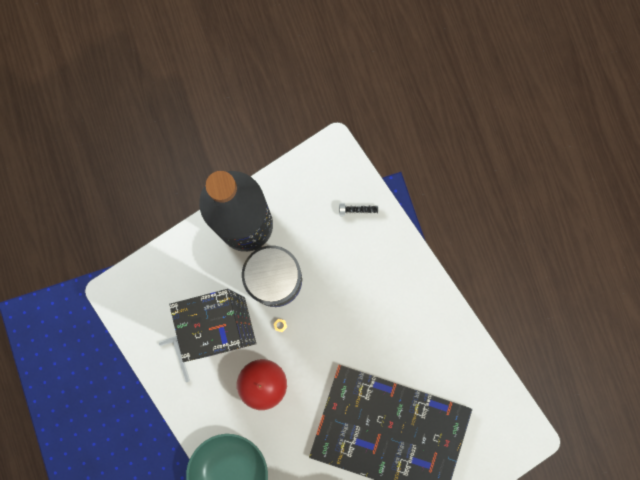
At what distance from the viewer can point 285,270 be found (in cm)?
100.6

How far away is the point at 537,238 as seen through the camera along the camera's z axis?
1986 millimetres

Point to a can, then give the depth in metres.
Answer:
(272, 276), 1.005 metres

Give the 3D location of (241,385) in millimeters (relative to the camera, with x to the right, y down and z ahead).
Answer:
(-101, 188, 1047)

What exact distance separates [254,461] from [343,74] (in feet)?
3.923

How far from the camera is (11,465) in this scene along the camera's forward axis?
191.8 cm

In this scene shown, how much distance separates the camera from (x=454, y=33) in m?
2.044

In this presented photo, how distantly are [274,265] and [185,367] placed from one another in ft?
0.685

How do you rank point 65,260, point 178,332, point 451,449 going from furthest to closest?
point 65,260
point 451,449
point 178,332

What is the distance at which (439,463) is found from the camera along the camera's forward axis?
107.5cm

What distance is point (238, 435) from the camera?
1.063m

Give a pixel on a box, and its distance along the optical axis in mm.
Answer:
(212, 324), 890 mm

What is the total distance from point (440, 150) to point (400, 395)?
1038 millimetres

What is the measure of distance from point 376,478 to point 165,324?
350 mm

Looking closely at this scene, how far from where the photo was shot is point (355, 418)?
3.546 ft

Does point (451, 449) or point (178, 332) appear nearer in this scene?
point (178, 332)

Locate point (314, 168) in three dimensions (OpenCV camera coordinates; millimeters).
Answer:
(-8, -100, 1132)

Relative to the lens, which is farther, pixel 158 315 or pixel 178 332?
pixel 158 315

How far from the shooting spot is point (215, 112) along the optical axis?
6.620 ft
